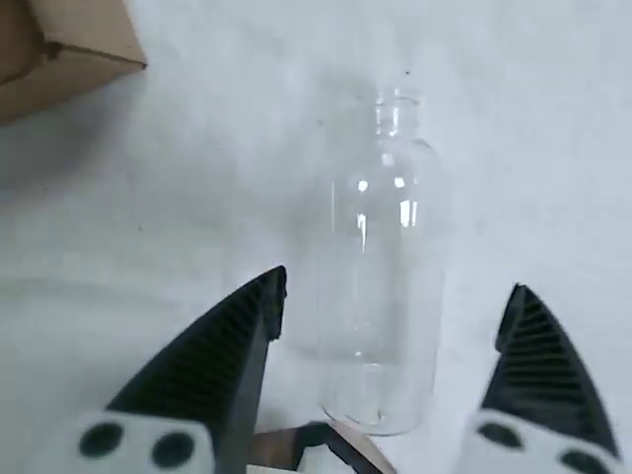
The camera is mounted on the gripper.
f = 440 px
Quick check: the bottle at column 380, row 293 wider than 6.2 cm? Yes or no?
No

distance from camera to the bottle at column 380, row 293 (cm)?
17.6 cm

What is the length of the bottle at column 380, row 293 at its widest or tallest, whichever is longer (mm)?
140 mm

